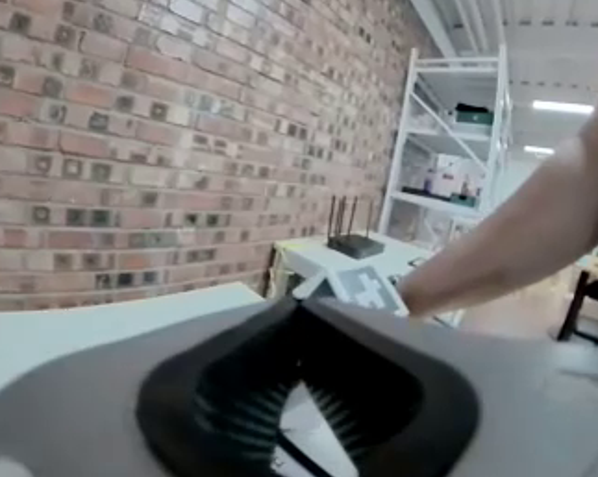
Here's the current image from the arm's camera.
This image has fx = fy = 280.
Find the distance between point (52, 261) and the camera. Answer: 57.1 cm
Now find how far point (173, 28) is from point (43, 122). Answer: 41.7 cm
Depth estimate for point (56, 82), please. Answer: 43.0 cm
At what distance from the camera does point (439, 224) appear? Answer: 246.0 cm
